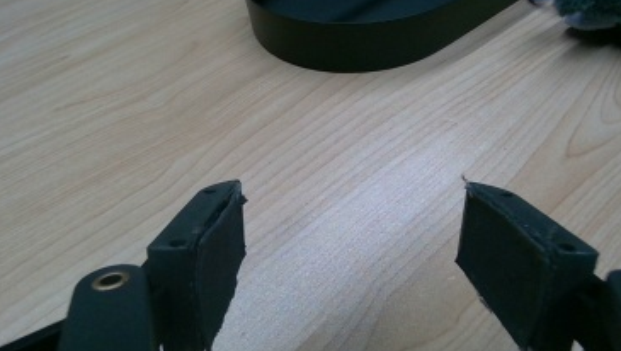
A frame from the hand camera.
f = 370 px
Operator: Estimate the distance that separates the spot at (201, 224) and the spot at (108, 307). [centimeters]
Robot: 2.3 centimeters.
Operator: Tell me: the spot at (211, 23) or the spot at (108, 307), which is nearer the camera?
Robot: The spot at (108, 307).
Operator: Work out whether the spot at (489, 293) or the spot at (116, 293) is the more distant one.
Robot: The spot at (489, 293).
Operator: Which one's further back, the spot at (307, 317) or the spot at (201, 224)?
Robot: The spot at (307, 317).
Operator: How far off is the spot at (273, 293) from whoever took this picture (centimeters)?
Robot: 14.0 centimeters.
